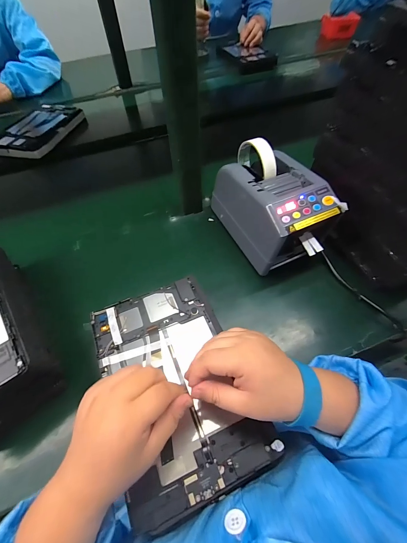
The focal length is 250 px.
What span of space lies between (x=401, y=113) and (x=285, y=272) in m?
0.257

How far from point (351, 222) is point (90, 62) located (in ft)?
4.393

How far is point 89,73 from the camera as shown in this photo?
3.720ft

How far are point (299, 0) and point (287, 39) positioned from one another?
0.621 ft

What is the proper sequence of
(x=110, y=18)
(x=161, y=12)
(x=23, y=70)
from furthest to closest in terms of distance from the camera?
(x=23, y=70)
(x=110, y=18)
(x=161, y=12)

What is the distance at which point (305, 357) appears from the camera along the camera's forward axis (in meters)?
0.347

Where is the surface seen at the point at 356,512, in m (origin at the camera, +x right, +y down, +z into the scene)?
(0.116, 0.182, 0.188)

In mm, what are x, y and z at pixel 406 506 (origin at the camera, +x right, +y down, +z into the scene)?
(154, 178, 188)

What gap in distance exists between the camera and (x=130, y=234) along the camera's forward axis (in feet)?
1.588

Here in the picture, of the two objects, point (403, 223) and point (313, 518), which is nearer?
point (313, 518)

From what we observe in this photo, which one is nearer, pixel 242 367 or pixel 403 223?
pixel 242 367

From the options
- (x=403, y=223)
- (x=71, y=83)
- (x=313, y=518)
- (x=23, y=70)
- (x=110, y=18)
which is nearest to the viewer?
(x=313, y=518)

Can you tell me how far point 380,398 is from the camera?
23.6cm

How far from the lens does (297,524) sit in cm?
18.7

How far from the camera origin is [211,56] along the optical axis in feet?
3.535

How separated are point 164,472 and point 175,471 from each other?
0.036ft

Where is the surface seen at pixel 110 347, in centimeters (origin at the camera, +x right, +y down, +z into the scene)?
(-11.9, 9.7, 31.9)

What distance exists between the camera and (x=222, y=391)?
0.735 feet

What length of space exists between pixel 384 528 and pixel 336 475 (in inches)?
1.93

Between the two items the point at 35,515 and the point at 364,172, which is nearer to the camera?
the point at 35,515

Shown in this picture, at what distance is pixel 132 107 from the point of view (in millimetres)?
963

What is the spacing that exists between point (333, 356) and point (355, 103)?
339 mm

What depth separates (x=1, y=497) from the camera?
0.956ft
